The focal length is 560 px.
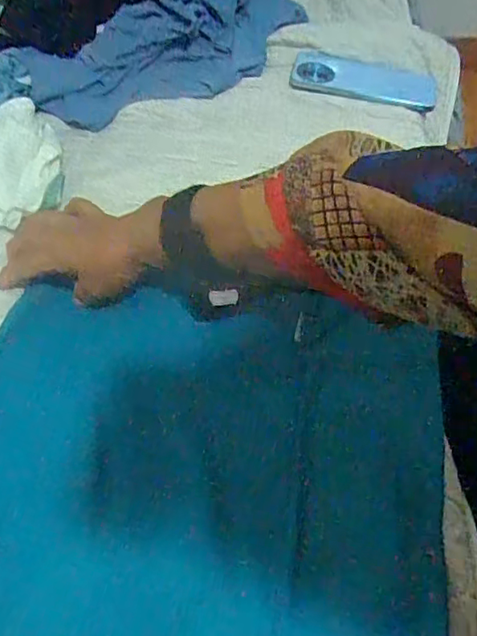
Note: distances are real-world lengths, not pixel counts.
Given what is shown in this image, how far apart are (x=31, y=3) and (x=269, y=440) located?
1.983 feet

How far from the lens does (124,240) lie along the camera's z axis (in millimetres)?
445

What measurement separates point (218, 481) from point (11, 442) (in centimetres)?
14.5

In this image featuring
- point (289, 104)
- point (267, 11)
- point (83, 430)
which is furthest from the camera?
point (267, 11)

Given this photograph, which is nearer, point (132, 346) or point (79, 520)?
point (79, 520)

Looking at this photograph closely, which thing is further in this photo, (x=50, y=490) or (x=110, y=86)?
(x=110, y=86)

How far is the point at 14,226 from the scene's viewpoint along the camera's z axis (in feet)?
1.676

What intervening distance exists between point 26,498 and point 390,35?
691 millimetres

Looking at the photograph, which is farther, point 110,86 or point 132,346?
point 110,86

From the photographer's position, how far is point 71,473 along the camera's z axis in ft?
1.286

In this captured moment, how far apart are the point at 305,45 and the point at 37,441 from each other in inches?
21.95

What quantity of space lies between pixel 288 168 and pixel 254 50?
42.1cm

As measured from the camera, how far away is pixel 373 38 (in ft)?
2.364

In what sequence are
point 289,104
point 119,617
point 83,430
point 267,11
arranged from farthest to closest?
point 267,11, point 289,104, point 83,430, point 119,617

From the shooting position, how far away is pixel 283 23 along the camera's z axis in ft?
2.276

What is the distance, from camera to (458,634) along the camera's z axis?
0.352 meters

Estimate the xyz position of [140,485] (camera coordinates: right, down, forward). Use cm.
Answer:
(-6.8, 11.6, 39.8)

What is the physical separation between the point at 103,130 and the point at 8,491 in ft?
1.366

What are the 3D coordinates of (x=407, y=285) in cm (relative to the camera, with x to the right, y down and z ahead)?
(8.9, -1.7, 29.6)

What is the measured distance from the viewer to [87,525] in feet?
1.247

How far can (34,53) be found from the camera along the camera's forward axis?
2.205 feet

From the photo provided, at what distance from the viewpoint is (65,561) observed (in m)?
0.367

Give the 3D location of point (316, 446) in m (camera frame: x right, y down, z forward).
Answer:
(0.056, 0.093, 0.410)
